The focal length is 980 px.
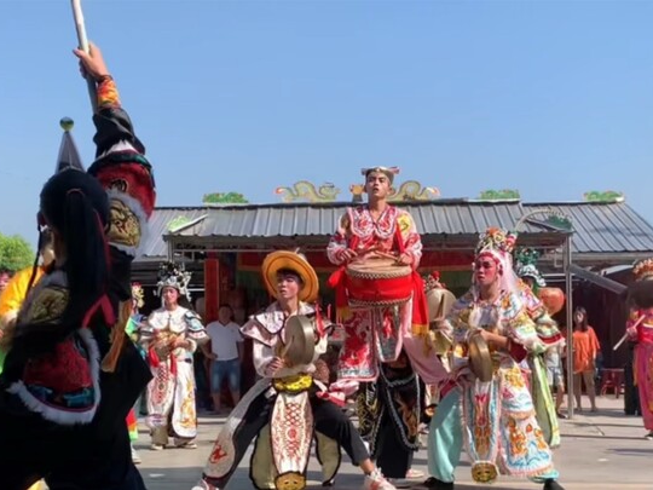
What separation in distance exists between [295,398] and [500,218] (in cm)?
897

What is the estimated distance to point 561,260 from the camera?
14.7 meters

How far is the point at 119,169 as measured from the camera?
4.00 m

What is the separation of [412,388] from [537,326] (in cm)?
103

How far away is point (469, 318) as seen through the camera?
22.1 ft

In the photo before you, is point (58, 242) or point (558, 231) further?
point (558, 231)

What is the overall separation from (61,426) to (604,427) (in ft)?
30.9

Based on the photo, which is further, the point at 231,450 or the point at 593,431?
the point at 593,431

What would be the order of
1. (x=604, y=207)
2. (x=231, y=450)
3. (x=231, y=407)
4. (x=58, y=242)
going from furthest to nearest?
(x=604, y=207)
(x=231, y=407)
(x=231, y=450)
(x=58, y=242)

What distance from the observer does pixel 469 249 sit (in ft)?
45.3

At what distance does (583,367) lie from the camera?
1458 cm

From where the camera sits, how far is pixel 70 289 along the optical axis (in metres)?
3.36

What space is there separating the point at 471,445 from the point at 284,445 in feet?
4.24

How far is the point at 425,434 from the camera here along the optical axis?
10489mm

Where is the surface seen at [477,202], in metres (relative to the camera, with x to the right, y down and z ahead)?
(2.35, -0.66, 15.37)

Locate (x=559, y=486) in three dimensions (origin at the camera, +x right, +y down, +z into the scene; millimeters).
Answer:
(1565, 1628, 6644)

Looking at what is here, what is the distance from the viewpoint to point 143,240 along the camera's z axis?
394 cm

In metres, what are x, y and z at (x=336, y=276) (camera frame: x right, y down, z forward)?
(0.08, 0.24, 7.36)

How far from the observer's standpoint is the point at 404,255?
7193mm

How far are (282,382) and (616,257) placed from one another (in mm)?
10468

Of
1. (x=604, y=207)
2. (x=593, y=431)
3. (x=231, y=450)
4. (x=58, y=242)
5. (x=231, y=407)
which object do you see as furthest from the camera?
(x=604, y=207)

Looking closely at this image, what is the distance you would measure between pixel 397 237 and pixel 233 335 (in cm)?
730

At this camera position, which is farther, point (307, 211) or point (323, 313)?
point (307, 211)
